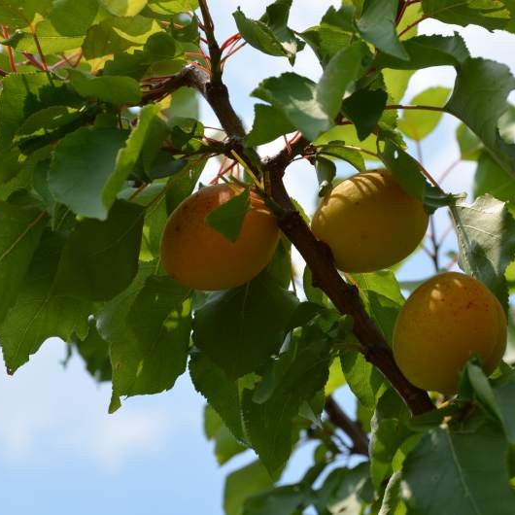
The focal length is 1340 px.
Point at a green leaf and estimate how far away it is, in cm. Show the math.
Position in the image: (287, 394)
Opposite edges: (257, 455), (318, 319)
Apparent size = √((318 − 257)² + (455 − 319)²) = 149 px
Real size ≈ 5.6 cm
Distance = focal length × real size / apparent size = 1340 × 5.6 / 149 = 50.4 cm
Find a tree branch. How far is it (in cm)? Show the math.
Position in the image: (337, 283)
Opposite edges: (265, 160), (415, 413)
Apparent size = √((415 − 265)² + (413 − 160)²) = 294 px
Real size ≈ 10.9 cm
Distance = focal length × real size / apparent size = 1340 × 10.9 / 294 = 49.7 cm
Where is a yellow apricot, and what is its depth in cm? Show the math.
Position in the image: (448, 330)
Opposite edges: (405, 375), (488, 290)
Apparent size = √((488 − 405)² + (375 − 290)²) = 119 px
Real size ≈ 4.2 cm
Distance = focal length × real size / apparent size = 1340 × 4.2 / 119 = 47.3 cm
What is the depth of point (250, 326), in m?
0.509
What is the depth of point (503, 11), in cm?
50.6
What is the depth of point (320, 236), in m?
0.497
